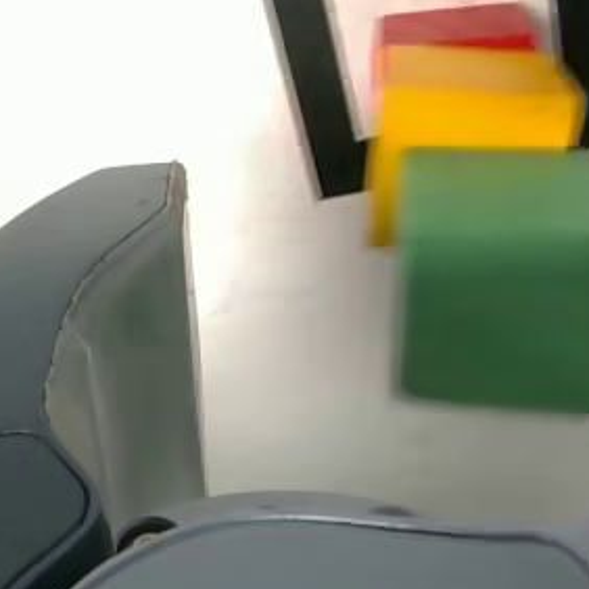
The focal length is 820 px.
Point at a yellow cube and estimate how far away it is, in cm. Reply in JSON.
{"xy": [450, 99], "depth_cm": 17.2}
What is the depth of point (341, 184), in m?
0.27
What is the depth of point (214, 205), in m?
0.29
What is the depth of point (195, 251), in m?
0.30
